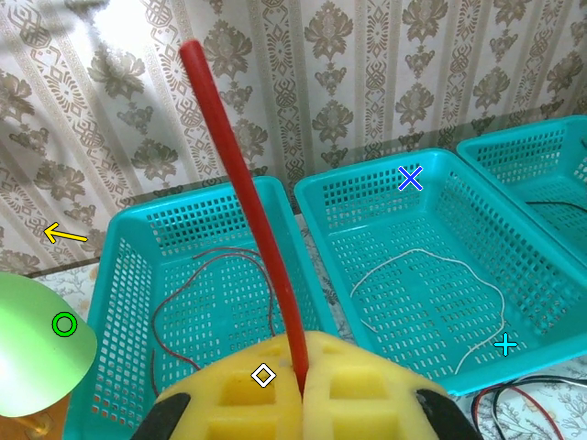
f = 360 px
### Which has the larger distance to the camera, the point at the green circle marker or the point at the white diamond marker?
The point at the green circle marker.

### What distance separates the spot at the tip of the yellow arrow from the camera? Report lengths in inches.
22.7 in.

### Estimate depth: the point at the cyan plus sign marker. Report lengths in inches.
17.1 in.

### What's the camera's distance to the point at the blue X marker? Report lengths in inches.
23.3 in.

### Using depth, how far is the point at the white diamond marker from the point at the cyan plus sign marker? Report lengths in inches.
18.3 in.

